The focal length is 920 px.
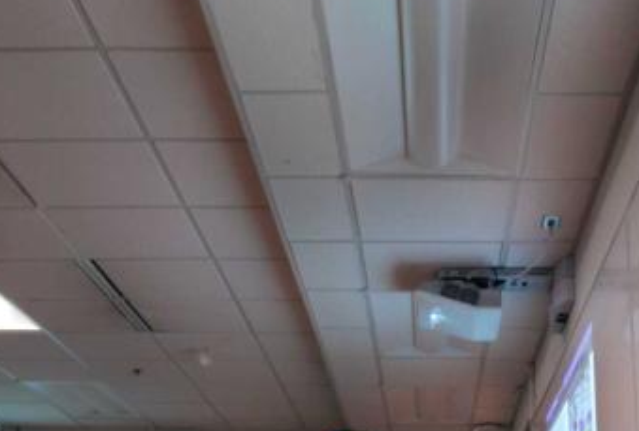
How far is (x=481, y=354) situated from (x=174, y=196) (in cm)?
222

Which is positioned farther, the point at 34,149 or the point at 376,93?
the point at 34,149

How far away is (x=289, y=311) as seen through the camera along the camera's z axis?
16.8 feet

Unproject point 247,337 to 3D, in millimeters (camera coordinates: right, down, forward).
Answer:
(-419, 735, 5572)

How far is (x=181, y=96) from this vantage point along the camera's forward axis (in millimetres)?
3314

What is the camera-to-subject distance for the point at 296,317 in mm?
5204

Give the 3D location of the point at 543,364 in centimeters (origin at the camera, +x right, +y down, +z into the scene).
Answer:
(125, 83, 500)

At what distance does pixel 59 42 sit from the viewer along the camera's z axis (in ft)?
10.1

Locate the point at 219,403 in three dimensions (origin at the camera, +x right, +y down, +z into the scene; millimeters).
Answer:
(-737, 1411, 6959)

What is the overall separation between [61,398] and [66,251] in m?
2.80

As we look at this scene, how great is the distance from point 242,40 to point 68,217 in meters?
1.65

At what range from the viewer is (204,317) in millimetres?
5260

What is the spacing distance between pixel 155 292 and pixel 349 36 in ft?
8.24

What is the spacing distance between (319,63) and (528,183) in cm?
101

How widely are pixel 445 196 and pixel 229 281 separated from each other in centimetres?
157

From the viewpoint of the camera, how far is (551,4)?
8.49 feet

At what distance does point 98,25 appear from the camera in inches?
118

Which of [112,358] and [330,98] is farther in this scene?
[112,358]

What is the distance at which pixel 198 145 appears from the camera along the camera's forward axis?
3601mm

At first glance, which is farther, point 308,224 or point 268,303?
point 268,303

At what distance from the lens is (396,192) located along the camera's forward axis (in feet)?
11.8

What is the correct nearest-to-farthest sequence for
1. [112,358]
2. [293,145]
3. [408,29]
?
[408,29]
[293,145]
[112,358]

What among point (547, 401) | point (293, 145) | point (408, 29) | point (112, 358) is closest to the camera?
point (408, 29)
